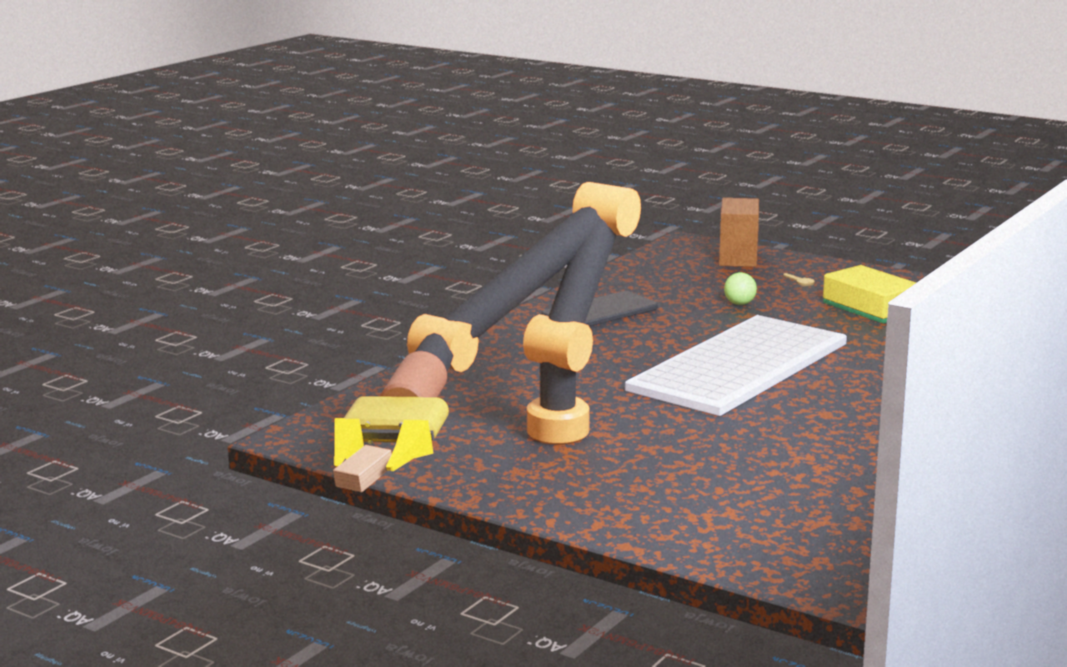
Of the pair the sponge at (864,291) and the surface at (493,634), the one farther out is the surface at (493,634).
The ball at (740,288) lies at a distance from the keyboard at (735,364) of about 0.26 m.
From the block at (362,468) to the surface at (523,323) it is 0.70 m.
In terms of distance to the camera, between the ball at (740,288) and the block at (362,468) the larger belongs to the ball.
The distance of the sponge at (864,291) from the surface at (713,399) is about 0.41 m.
